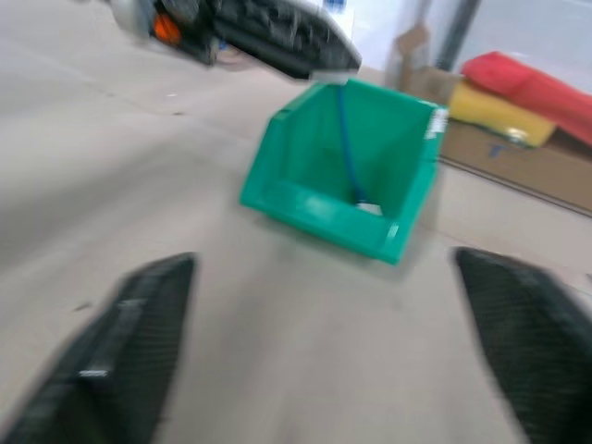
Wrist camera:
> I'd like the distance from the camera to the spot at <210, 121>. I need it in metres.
0.391 metres
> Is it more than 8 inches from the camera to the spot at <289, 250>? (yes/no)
Yes
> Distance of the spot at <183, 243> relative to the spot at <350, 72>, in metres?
0.155 metres
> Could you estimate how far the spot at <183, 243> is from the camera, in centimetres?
25.5 centimetres
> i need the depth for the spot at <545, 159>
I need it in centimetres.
37.1 centimetres
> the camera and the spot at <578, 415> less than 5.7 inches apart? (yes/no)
Yes
